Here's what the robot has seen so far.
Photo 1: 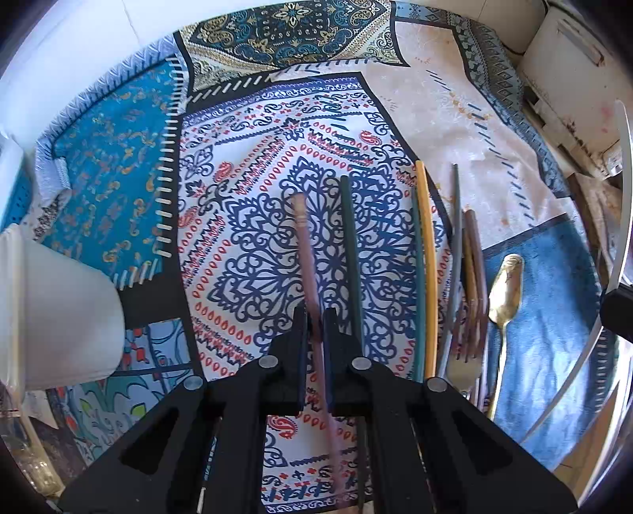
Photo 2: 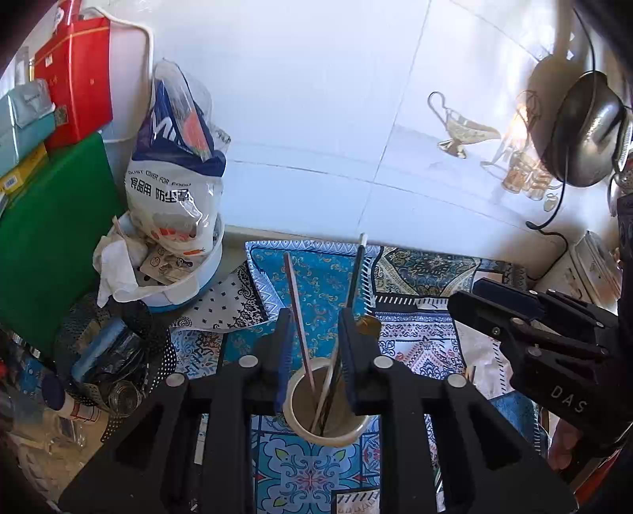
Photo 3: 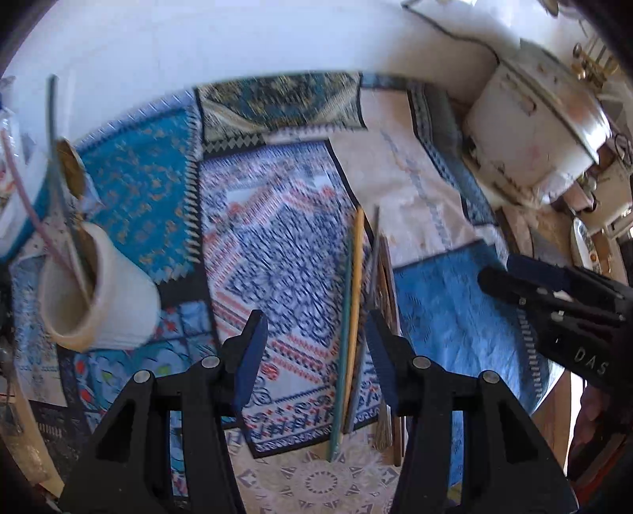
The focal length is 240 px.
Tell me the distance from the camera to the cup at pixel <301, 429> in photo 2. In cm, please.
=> 18.3 cm
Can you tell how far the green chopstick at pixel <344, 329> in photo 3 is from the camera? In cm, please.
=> 20.7 cm
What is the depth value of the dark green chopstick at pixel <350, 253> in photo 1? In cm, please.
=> 13.6 cm
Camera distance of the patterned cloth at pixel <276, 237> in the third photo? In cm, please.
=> 23.7 cm
